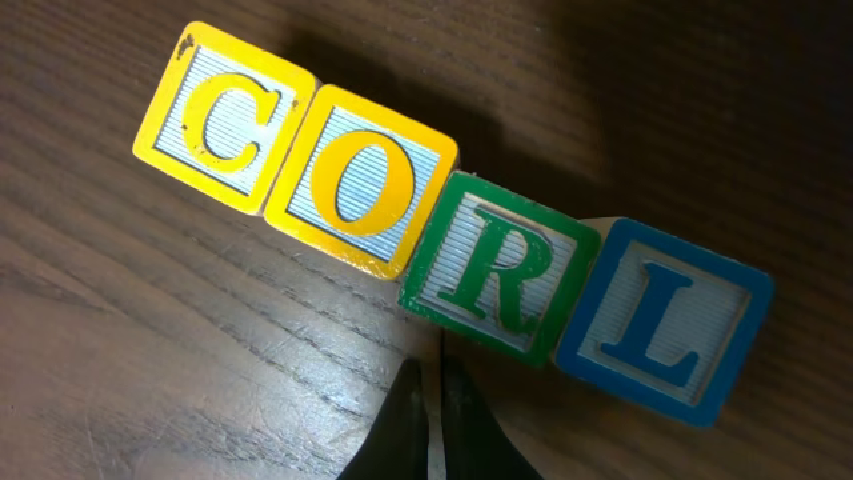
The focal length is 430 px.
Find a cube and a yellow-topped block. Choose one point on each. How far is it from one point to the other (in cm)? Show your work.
Cube: pixel (673, 302), depth ≈ 7.5 cm
Yellow-topped block: pixel (235, 94), depth ≈ 8.3 cm
Difference in the image plane ≈ 8.9 cm
Depth difference = 8.3 − 7.5 = 0.8 cm
Distance = √(difference in the image plane² + depth difference²) = √(8.9² + 0.8²) = 8.9 cm
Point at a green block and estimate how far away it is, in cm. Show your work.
Location: (504, 254)
Opposite edges: (424, 235), (575, 301)
Span in pixels = √((575 − 424)² + (301 − 235)²) = 165 px
Physical span ≈ 3.0 cm
Depth = focal length × physical span / span in pixels = 430 × 3.0 / 165 = 7.8 cm
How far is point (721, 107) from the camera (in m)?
0.10
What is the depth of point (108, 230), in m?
0.12
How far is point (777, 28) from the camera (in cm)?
10.0
